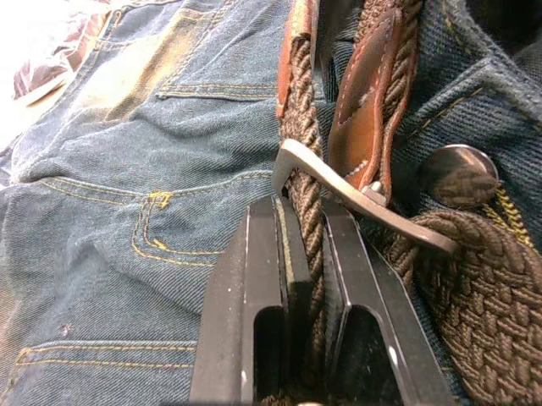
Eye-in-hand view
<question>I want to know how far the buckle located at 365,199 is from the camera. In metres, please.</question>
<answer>Roughly 0.068m.</answer>
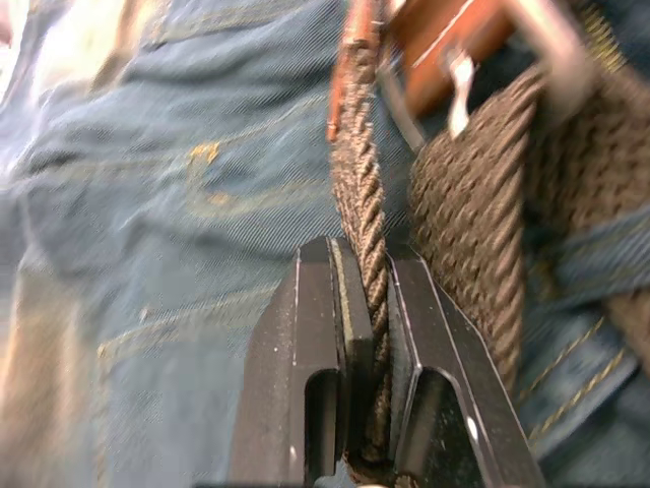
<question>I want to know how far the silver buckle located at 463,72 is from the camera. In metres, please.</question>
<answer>Roughly 0.098m.</answer>
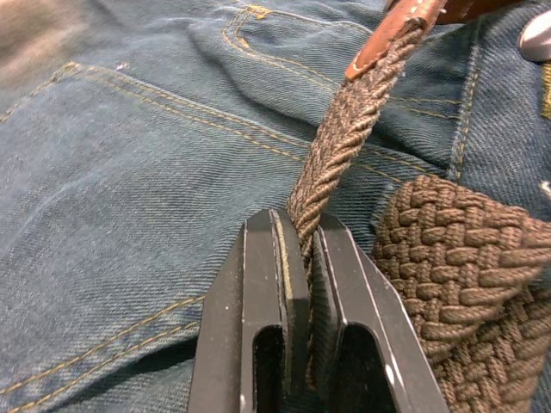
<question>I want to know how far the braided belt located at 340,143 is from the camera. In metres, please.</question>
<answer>Roughly 0.077m.</answer>
